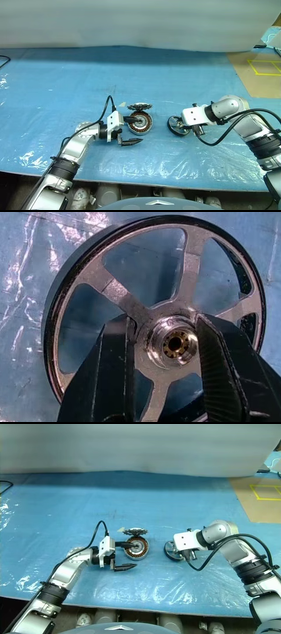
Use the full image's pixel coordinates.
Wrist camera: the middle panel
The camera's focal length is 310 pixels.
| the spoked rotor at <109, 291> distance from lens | 4 in. |
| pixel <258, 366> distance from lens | 3 in. |
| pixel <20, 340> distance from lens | 5 in. |
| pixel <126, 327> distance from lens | 3 in. |
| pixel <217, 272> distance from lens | 5 in. |
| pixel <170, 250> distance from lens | 5 in. |
